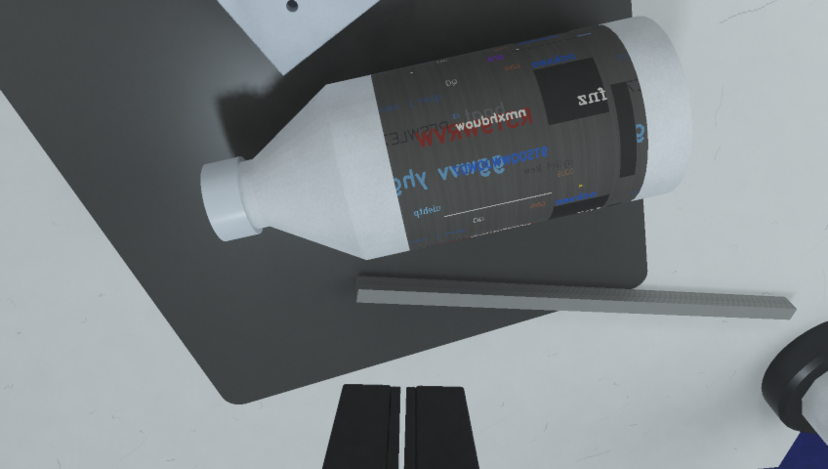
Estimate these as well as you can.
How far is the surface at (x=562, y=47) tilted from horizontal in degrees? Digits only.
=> 79
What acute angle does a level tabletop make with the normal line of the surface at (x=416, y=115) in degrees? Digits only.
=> 37
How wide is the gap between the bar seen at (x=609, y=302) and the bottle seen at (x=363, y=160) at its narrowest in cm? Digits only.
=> 4.6
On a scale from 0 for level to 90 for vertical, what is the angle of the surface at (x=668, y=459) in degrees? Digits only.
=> 0
